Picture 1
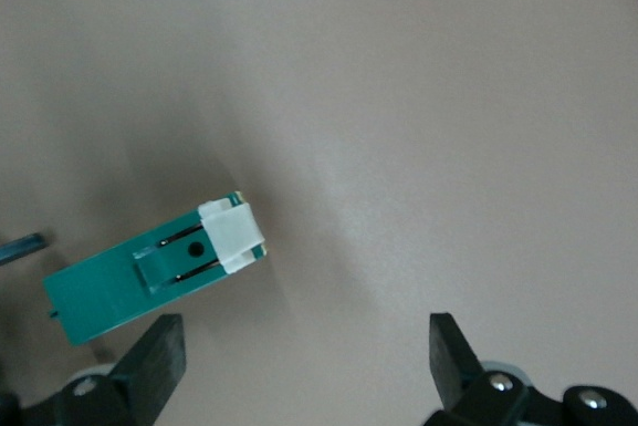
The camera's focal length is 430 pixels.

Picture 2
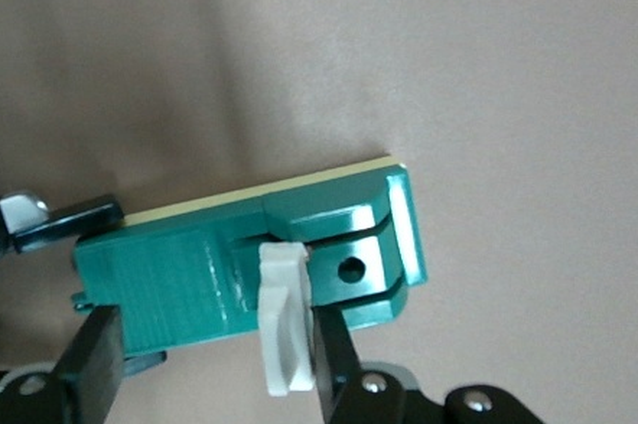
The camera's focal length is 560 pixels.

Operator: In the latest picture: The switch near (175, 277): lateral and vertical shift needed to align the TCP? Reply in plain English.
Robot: Roughly 1.4cm to the left and 1.0cm up.
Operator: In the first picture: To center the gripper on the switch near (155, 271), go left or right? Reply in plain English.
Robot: Hmm, left.
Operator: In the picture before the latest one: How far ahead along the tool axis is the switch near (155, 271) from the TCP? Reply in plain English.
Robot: 8.0cm ahead.
